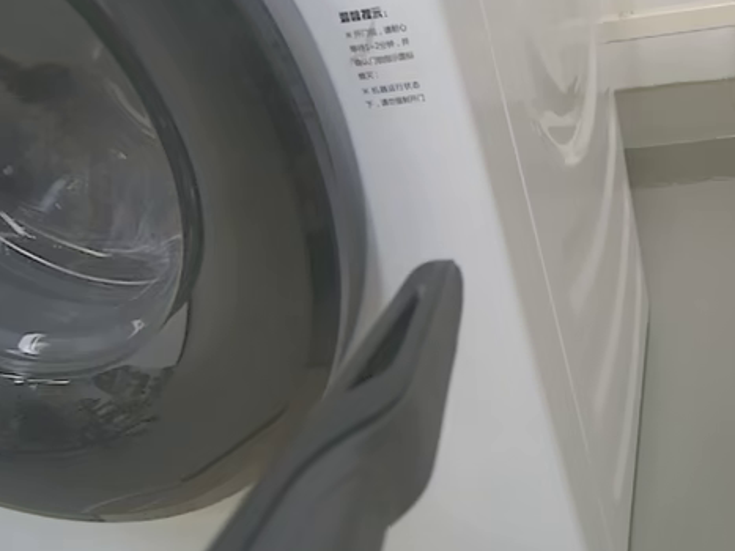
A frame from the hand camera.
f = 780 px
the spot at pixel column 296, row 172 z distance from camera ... 39 cm
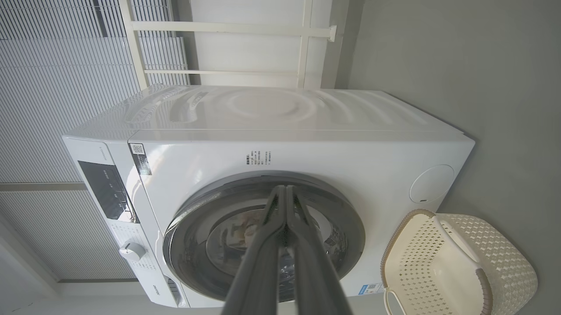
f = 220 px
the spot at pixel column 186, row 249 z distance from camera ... 51 cm
